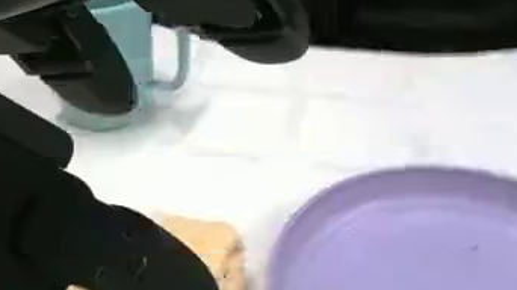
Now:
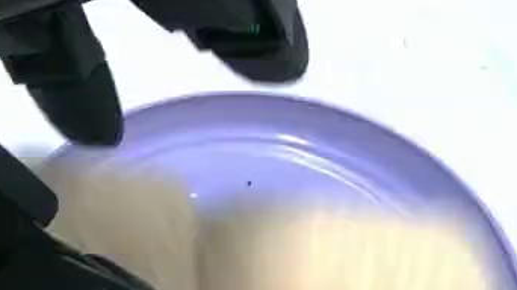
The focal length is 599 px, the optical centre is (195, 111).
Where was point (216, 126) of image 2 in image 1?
[443, 195]
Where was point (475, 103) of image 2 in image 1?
out of view
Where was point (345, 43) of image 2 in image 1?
out of view
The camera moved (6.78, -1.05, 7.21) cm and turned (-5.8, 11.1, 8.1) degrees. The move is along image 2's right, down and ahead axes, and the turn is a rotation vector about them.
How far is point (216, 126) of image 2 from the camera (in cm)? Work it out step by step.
Match in image 1: (443, 195)
Lens distortion: small
Without the rotation = (443, 195) rotated by (5.8, -11.1, -8.1) degrees = (319, 105)
Disparity in x = 319 - 216 = 103 px
Pixels from centre = 319 - 195 = 124 px
Depth = (focal length × move right - pixels from centre × move ahead) / disparity = (599 × 6.78 - 124 × 7.21) / 103 = (4061.22 - 894.04) / 103 = 3167.18 / 103 = 30.7 cm
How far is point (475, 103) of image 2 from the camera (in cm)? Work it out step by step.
Match in image 1: out of view, so can't triangulate
Depth by eye ≈ 32.4 cm
